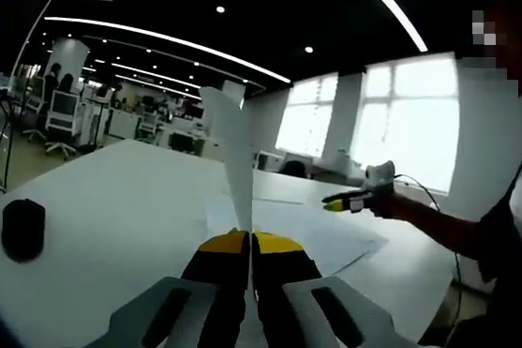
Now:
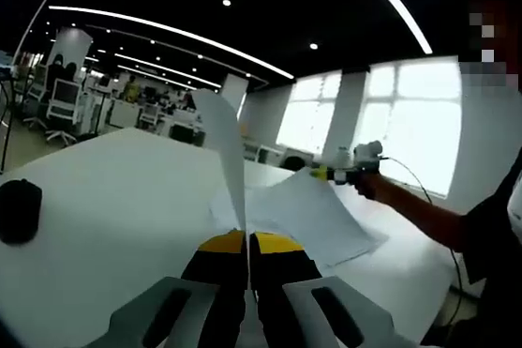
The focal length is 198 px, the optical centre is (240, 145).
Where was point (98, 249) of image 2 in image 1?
[104, 263]
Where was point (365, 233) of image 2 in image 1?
[364, 236]
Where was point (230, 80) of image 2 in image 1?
[227, 86]
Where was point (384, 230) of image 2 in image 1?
[384, 232]
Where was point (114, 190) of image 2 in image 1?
[116, 205]
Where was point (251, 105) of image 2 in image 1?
[249, 111]
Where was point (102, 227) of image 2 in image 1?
[106, 241]
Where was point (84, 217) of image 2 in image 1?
[89, 232]
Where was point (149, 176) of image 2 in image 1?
[149, 189]
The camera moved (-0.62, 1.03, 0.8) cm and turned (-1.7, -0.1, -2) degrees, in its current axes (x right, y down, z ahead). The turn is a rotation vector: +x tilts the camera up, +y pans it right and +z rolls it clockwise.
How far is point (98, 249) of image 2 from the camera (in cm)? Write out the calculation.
Same point in image 1: (104, 263)
Lens distortion: too large to triangulate
Estimated depth ~ 13.1 cm
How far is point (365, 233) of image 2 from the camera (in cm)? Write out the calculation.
Same point in image 1: (364, 236)
Lens distortion: too large to triangulate
Estimated depth ~ 39.2 cm
